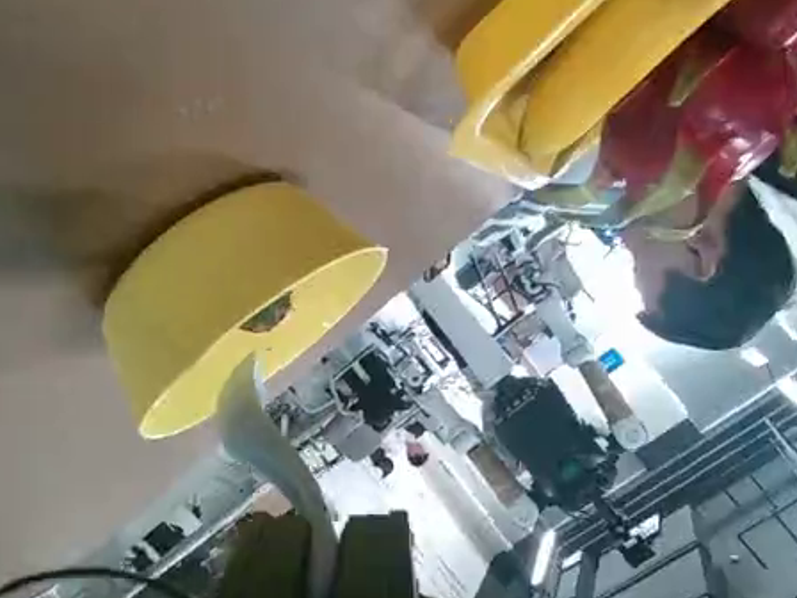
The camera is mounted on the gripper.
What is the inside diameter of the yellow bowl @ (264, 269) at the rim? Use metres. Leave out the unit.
0.110

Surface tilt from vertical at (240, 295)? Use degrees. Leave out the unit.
15

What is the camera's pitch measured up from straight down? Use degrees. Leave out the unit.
81

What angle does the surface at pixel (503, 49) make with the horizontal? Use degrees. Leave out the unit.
56

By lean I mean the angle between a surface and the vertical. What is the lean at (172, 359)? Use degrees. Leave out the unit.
11

